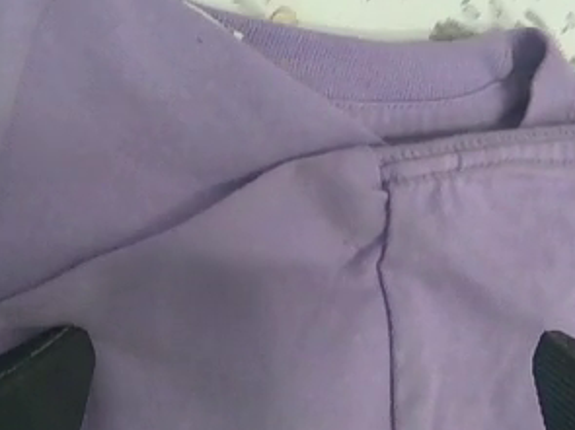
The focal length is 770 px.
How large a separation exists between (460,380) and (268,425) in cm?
5.8

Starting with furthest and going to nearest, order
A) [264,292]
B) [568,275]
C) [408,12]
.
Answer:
[568,275], [408,12], [264,292]

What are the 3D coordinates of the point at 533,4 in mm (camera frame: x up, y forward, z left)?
(61, 221, -71)

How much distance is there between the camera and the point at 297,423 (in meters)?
0.181

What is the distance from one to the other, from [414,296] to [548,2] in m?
0.100

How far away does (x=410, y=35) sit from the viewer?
0.196m

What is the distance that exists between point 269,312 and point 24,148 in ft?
0.207

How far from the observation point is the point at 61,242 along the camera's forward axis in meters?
0.149

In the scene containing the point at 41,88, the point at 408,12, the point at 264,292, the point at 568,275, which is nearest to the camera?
the point at 41,88

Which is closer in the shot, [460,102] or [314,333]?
[314,333]

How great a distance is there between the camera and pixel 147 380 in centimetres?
16.1

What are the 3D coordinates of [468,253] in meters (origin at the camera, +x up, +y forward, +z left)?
(-0.010, 0.200, -0.048)

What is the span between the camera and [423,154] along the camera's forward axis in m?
0.189

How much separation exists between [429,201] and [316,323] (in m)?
0.042

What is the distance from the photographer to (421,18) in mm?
198

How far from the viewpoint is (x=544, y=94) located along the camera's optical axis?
0.213 m

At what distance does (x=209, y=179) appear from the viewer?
16.4 cm

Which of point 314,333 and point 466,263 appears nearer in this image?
point 314,333

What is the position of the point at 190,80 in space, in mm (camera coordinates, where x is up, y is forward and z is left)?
(27, 157, 20)

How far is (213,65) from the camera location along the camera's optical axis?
15.9 cm

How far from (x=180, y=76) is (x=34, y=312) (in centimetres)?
5.4

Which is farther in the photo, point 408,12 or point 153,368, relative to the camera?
point 408,12
